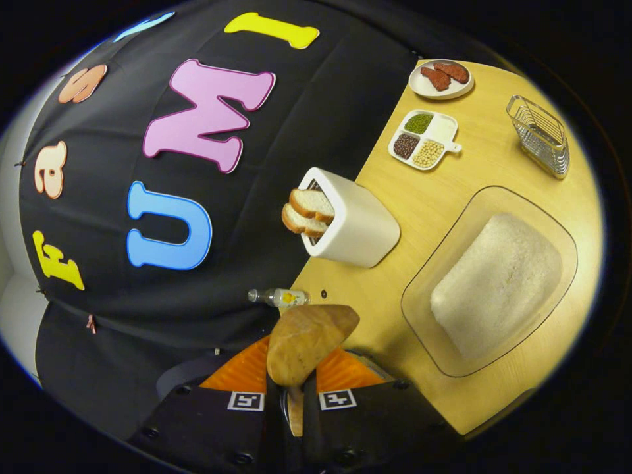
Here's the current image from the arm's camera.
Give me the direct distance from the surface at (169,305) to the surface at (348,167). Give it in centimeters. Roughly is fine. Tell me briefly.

Estimated: 95 cm.

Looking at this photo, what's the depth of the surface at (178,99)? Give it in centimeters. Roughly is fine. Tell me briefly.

Its depth is about 36 cm.

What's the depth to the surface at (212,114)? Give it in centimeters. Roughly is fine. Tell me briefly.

It's roughly 43 cm from the lens.

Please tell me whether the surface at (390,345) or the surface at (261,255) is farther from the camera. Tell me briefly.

The farther one is the surface at (261,255).

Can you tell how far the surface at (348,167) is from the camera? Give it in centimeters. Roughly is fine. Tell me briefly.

It's 64 cm away.

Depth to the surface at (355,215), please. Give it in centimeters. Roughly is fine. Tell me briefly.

I'd estimate 34 cm.

